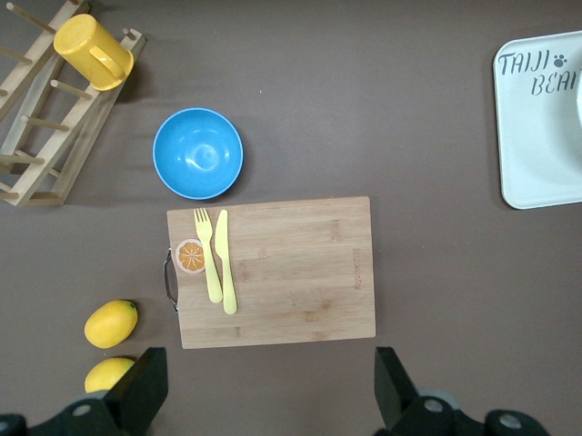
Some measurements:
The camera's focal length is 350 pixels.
Prompt: For the cutting board seen at (302, 253), the stationary target, which direction must the orange seen at (188, 252) be moved horizontally in the image?
Response: right

Prompt: In the wrist camera image, does the orange seen at (188, 252) need to be moved right or left to be at the white plate seen at (536, 70)?
Response: right

Prompt: At a 30 mm opening, is the orange seen at (188, 252) too wide for the gripper fingers?
Response: yes

Prompt: The orange seen at (188, 252) remains still. In the picture, must the white plate seen at (536, 70) travel down or up to get to it?
Response: down

Prompt: Relative to the photo, should the white plate seen at (536, 70) be pushed down or up so it arrives at the cutting board seen at (302, 253)?
Response: down

